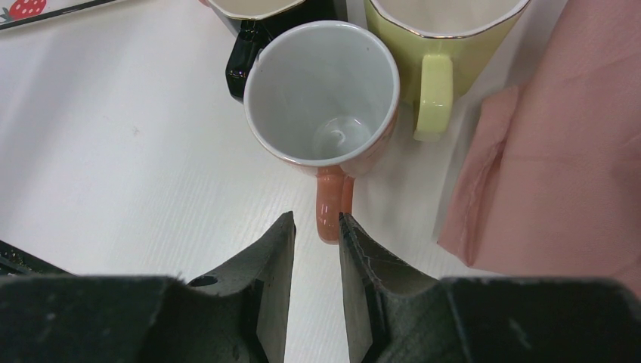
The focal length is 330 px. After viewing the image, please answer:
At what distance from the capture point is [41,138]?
1.095 feet

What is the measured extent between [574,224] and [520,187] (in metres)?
0.03

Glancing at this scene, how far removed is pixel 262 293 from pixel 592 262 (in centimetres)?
19.4

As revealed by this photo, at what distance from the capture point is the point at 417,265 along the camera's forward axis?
0.776ft

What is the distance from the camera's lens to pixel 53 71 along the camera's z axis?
34.8 cm

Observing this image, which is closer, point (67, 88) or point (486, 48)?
point (486, 48)

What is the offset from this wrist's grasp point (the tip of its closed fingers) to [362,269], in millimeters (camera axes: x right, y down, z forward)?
(13, 5, -67)

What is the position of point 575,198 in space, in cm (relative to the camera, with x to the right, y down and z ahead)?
(14.6, 0.9, 18.4)

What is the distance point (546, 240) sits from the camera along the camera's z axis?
18.7 centimetres

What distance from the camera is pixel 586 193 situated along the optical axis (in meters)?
0.18

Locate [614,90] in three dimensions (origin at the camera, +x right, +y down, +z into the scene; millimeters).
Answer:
(165, -51, 181)

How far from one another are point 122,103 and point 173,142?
0.249ft

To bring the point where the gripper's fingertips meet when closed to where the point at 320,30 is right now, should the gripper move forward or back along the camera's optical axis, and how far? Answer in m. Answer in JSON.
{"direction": "forward", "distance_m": 0.026}

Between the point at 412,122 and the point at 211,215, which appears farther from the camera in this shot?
the point at 211,215

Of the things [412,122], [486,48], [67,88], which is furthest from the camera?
[67,88]

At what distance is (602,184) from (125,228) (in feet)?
1.16

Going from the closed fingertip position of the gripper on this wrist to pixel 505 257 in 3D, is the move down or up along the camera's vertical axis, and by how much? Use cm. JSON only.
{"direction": "down", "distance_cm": 2.9}

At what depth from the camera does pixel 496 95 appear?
0.709 ft

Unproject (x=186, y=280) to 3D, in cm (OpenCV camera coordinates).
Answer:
(-11.0, 8.2, 27.0)

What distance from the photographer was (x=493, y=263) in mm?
205

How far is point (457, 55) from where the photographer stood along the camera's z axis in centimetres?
16.1

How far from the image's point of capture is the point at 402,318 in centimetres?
4.8

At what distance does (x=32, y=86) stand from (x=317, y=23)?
1.165 feet

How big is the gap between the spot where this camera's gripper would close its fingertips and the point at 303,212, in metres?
0.11

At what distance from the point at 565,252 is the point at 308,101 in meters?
0.18

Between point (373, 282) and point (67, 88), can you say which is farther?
point (67, 88)

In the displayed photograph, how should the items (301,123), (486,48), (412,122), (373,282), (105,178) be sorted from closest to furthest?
(373,282)
(486,48)
(301,123)
(412,122)
(105,178)
